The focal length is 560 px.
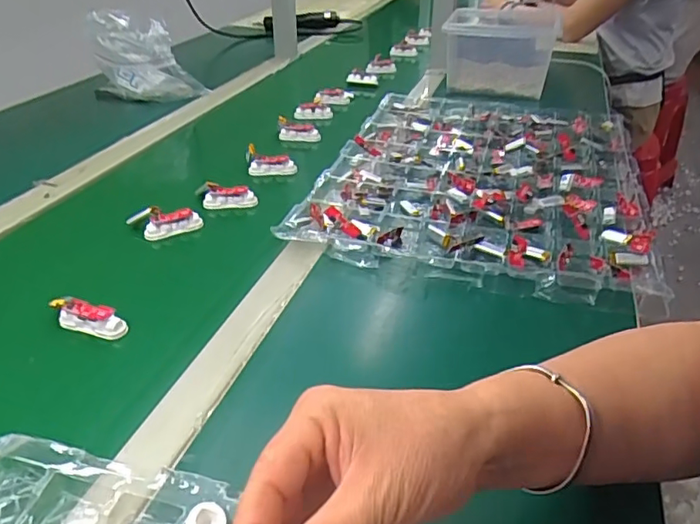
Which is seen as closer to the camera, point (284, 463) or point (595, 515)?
point (284, 463)

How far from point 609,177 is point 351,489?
63.0 centimetres

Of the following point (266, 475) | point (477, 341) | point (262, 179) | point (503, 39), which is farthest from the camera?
point (503, 39)

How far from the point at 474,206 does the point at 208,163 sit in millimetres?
573

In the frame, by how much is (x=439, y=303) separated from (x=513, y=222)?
15.5 centimetres

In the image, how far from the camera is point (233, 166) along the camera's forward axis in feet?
3.543

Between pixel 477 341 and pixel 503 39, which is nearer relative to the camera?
pixel 477 341

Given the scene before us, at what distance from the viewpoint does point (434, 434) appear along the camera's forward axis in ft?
0.746

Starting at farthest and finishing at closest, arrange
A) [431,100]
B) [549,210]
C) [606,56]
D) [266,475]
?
[606,56] → [431,100] → [549,210] → [266,475]

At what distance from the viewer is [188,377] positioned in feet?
1.392

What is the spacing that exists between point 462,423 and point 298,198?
54.1 centimetres

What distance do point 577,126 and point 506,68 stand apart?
0.926ft

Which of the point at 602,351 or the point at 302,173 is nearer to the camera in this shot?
the point at 602,351

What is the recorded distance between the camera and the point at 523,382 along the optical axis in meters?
0.280

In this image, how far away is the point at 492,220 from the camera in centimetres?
61.3

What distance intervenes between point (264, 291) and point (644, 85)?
134.7cm

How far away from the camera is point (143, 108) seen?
0.945 meters

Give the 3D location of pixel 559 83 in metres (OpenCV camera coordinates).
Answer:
(0.402, -0.343, 1.068)

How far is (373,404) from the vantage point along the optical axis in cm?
23.7

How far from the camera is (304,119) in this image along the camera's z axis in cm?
89.5

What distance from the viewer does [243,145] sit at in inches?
42.46

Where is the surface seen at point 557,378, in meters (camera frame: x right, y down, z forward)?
(0.109, 0.061, 0.291)

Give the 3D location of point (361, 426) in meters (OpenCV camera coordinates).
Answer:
(0.005, 0.068, 0.229)
